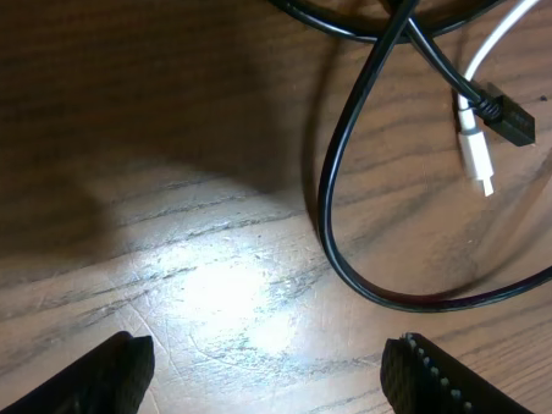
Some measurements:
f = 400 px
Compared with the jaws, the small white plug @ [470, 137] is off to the right.
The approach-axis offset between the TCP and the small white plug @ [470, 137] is 2.7 in.
